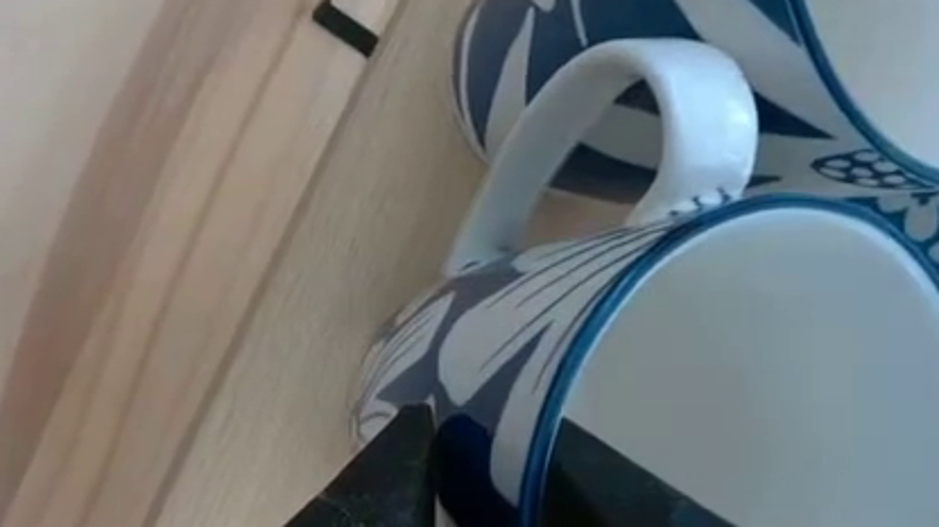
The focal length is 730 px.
Q: If the camera image were mistakenly flipped horizontally, would the mug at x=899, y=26 appear to the right or left of the gripper?
A: left
Q: Would the mug have to move leftward in the picture to reach its centre?
A: yes
